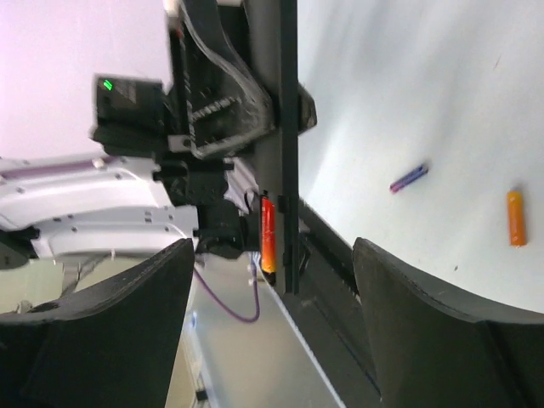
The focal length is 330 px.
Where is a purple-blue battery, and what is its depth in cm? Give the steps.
Location: (422, 170)
Edges: (390, 190), (427, 166)
Size in the image = sqrt((427 - 390)**2 + (190 - 166)**2) = 44 px
True size ~ 4.5 cm
Distance from the camera = focal length * true size / size in the image = 330 * 4.5 / 44 = 33.8 cm
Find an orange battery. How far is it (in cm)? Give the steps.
Location: (514, 199)
Edges: (513, 191), (518, 246)
Size in the image = sqrt((518 - 513)**2 + (246 - 191)**2) = 55 px
True size ~ 4.3 cm
Distance from the camera = focal length * true size / size in the image = 330 * 4.3 / 55 = 25.8 cm
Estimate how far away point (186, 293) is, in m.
0.136
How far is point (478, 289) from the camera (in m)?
0.283
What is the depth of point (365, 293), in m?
0.130
